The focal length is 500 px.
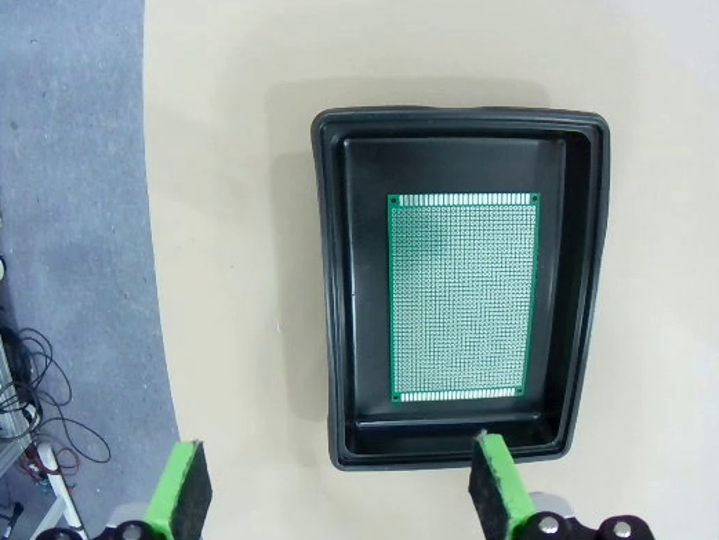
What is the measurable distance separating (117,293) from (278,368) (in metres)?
1.078

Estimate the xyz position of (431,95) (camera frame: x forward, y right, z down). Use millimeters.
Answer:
(231, 35, -85)

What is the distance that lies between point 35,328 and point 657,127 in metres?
1.502

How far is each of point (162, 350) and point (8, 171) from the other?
650mm

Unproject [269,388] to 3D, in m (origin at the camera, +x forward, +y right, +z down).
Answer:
(0.281, -0.052, 0.069)

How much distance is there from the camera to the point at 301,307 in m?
0.266

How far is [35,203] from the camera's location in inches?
43.38

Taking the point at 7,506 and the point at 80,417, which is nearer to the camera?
the point at 80,417

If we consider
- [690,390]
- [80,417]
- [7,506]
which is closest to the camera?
[690,390]

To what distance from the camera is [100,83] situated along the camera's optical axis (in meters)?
1.011

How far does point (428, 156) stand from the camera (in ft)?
0.783

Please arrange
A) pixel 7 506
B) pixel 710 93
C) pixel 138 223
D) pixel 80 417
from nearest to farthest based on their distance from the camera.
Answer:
1. pixel 710 93
2. pixel 138 223
3. pixel 80 417
4. pixel 7 506

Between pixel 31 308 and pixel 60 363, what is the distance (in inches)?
7.35

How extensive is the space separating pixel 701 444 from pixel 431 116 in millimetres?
314

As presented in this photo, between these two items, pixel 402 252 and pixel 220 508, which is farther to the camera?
pixel 220 508

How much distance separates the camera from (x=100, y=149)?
1.065 metres

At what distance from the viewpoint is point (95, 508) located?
1.452 metres

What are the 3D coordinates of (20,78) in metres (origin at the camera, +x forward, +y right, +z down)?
(0.988, -0.856, -0.504)

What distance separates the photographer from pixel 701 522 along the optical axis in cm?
32.4

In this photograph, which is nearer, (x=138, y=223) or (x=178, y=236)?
(x=178, y=236)

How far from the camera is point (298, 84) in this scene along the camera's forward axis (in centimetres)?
23.0

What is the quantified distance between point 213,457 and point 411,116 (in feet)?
0.788

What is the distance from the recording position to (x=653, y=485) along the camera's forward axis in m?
0.307
